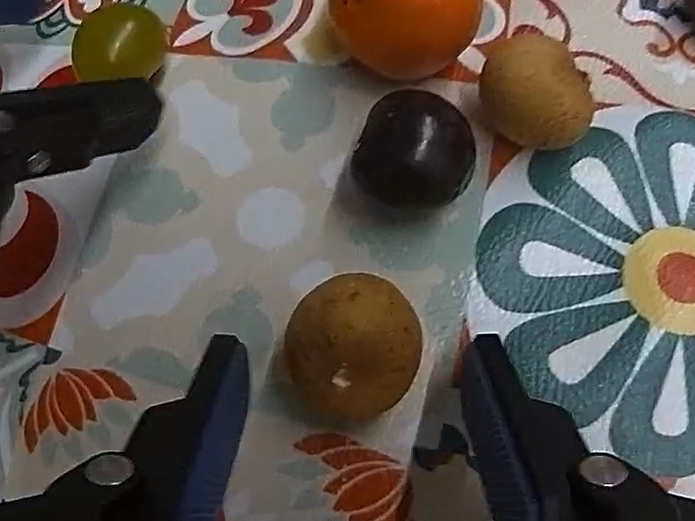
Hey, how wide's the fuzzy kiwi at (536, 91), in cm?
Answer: 2.6 cm
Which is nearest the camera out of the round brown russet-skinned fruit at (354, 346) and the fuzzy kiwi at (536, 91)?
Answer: the round brown russet-skinned fruit
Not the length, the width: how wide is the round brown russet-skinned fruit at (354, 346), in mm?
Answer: 30 mm
